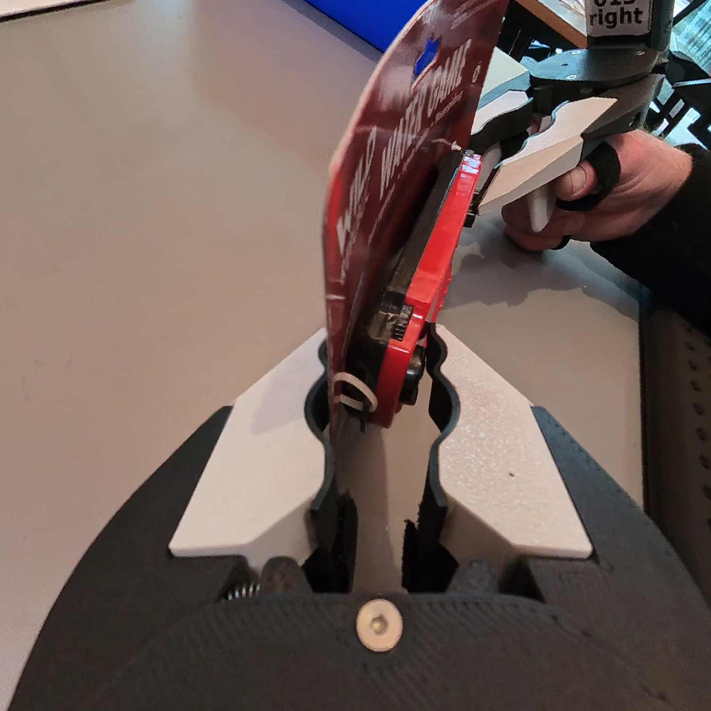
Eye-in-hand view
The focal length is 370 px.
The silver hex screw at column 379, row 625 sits 2 in from the camera.
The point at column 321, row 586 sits 6 in from the camera.
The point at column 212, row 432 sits 3 in from the camera.
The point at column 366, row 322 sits 5 in from the camera.
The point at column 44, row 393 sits 6 in from the camera.
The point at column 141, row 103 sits 10 in from the camera.
